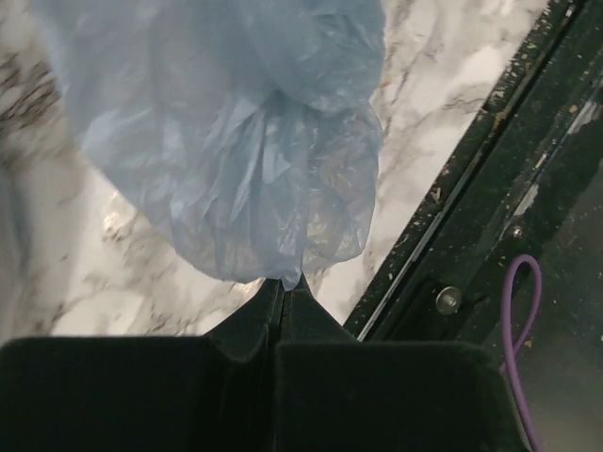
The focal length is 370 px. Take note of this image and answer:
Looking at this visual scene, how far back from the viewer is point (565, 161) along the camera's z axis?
0.369 m

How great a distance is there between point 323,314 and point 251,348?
1.15 inches

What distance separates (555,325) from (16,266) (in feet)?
1.747

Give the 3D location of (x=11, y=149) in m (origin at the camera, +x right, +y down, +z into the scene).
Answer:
(-0.203, -0.056, 0.253)

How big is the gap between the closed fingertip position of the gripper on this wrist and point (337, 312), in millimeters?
212

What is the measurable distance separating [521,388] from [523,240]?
7.25 inches

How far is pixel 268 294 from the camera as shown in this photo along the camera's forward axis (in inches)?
4.47

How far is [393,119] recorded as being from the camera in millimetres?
316

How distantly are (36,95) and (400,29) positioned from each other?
0.905 ft

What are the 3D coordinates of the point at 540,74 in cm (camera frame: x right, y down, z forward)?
(22.3, -14.7, 34.4)

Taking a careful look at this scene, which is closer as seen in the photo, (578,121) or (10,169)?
(10,169)

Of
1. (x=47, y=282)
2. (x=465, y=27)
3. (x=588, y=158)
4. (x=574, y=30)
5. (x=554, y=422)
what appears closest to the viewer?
(x=47, y=282)

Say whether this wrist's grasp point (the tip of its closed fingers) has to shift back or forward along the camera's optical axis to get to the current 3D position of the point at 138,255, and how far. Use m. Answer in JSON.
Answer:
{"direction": "forward", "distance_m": 0.142}

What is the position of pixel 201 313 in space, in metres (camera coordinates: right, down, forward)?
(-0.088, 0.071, 0.316)

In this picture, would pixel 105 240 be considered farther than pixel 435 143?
No

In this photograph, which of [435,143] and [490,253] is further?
[490,253]

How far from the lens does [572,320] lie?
0.427 metres

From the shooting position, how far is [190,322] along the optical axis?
31.6 centimetres

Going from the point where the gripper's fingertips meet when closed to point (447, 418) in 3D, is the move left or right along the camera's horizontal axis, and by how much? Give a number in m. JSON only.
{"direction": "right", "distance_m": 0.018}

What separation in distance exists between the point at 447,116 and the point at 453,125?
11 millimetres

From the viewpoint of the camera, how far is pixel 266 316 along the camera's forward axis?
0.094 metres

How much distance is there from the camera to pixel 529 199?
0.370 m

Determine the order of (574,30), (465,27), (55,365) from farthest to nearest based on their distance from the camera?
1. (574,30)
2. (465,27)
3. (55,365)

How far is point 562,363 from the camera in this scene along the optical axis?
1.444ft

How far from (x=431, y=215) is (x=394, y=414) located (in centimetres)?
34.1

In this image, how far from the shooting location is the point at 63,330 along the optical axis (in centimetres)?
29.1

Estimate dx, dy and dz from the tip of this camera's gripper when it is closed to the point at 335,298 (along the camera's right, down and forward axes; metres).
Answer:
(0.036, 0.044, 0.196)
